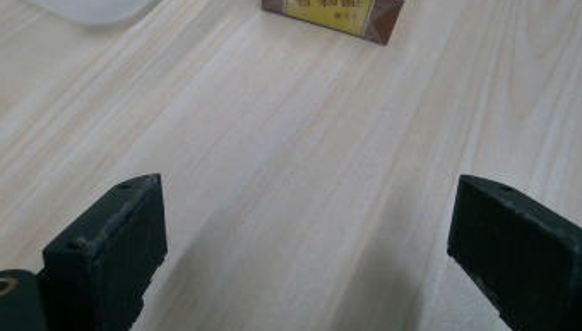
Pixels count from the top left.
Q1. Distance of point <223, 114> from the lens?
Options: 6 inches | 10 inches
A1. 6 inches

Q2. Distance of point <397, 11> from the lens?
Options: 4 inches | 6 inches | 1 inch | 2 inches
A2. 6 inches

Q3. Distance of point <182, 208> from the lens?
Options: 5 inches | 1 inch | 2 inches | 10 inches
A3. 5 inches

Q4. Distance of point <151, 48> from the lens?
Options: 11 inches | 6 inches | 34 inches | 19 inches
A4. 6 inches

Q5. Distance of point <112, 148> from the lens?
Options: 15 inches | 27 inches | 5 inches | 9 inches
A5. 5 inches

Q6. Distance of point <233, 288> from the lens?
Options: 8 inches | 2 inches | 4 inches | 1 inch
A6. 4 inches

